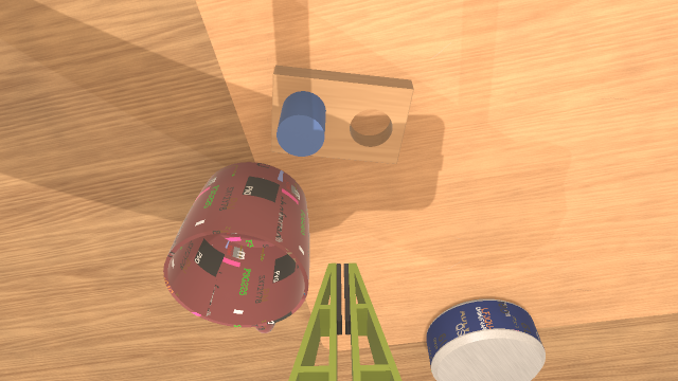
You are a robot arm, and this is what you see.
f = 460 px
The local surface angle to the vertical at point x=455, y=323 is 0 degrees.
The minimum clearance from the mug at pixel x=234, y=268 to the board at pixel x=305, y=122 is 0.015 m.
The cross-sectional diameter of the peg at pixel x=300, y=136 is 0.023 m.
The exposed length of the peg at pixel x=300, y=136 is 0.026 m.
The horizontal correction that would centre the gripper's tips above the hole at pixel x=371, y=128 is 0.017 m.
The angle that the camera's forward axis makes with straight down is 37 degrees.
